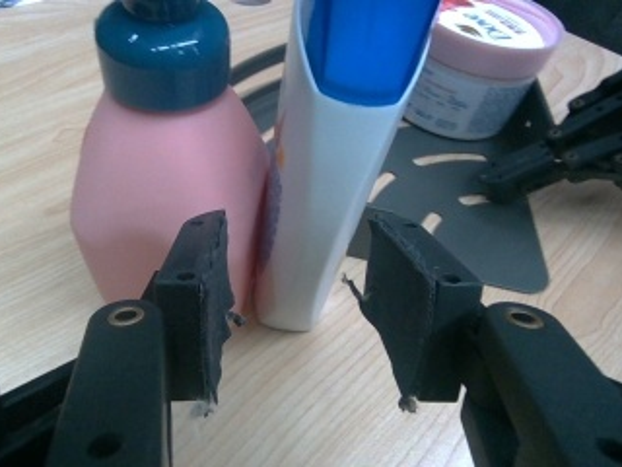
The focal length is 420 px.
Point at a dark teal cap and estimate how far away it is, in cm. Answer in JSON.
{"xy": [162, 37], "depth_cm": 11.3}
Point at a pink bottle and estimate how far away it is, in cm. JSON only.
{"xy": [175, 156], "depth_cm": 13.2}
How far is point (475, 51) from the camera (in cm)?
25.7
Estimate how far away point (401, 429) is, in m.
0.18
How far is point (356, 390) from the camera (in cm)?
18.7
